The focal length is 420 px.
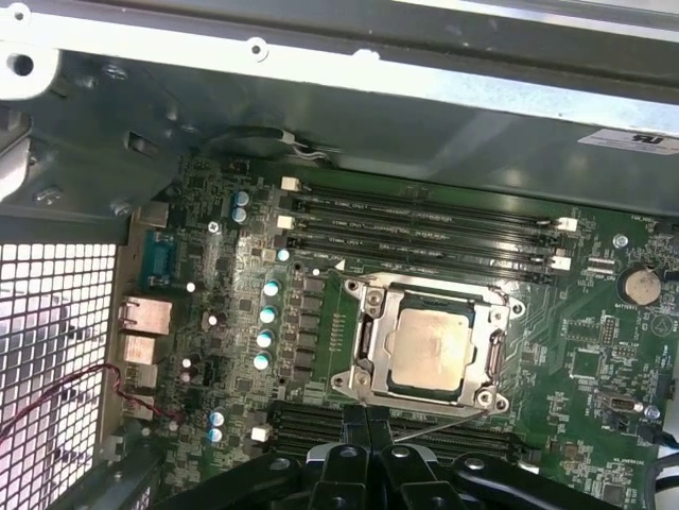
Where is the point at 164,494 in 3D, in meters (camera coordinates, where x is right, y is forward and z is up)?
(-0.101, 0.244, -0.137)

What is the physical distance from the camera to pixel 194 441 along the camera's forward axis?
0.242 m

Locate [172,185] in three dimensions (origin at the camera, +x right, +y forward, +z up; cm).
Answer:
(-9.2, 23.4, 4.1)

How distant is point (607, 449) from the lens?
9.52 inches

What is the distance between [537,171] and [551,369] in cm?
12.4

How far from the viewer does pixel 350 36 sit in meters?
0.086

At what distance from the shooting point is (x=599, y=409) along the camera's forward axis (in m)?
0.241

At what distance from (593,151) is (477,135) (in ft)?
0.128

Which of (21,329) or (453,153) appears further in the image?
(453,153)

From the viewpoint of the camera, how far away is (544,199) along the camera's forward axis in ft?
0.750

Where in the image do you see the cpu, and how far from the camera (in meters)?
(430, 341), 0.231 meters

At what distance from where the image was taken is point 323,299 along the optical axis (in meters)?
0.238

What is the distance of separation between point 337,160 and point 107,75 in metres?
0.121

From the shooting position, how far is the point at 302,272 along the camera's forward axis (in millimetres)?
237

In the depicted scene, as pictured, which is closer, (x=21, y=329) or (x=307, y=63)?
(x=307, y=63)

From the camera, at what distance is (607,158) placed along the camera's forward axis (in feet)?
0.486

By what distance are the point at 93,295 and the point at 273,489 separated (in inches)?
5.37
